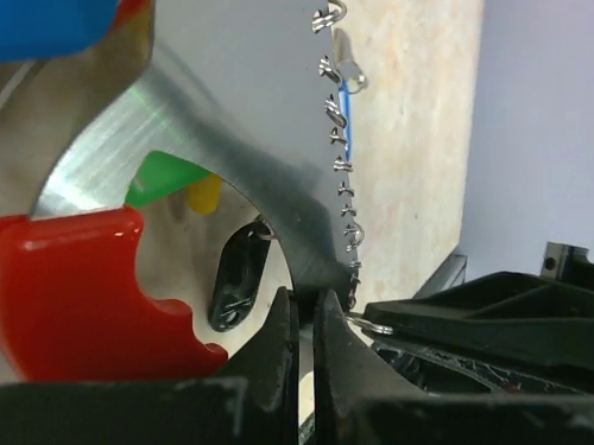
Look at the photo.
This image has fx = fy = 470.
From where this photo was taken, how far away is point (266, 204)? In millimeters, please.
The camera is 108 mm from point (266, 204).
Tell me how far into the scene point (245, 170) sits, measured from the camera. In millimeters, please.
99 mm or so.
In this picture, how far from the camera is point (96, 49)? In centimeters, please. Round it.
Roughly 12 cm from the viewpoint.
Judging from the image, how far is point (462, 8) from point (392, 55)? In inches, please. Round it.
Estimated: 10 in.
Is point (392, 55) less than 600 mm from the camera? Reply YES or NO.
YES
